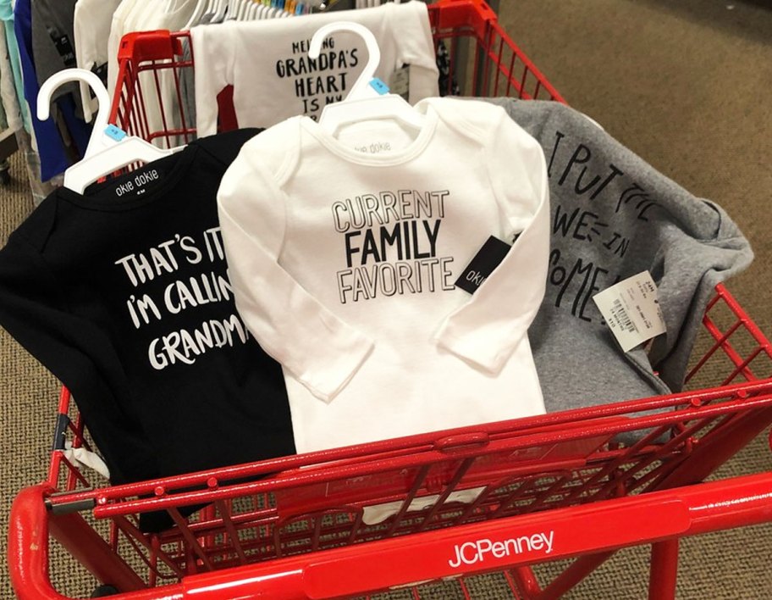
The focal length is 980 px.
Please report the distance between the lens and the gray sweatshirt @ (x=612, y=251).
Around 36.5in.
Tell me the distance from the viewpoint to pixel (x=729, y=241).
Around 33.2in.
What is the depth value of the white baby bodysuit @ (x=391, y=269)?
Around 33.7in.
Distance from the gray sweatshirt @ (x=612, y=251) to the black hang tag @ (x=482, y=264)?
Around 5.6in.
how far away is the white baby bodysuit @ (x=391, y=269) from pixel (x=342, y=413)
Around 5.3in.
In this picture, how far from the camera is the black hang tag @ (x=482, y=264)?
Around 34.1in.
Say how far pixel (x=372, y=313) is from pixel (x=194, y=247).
Around 6.4in.
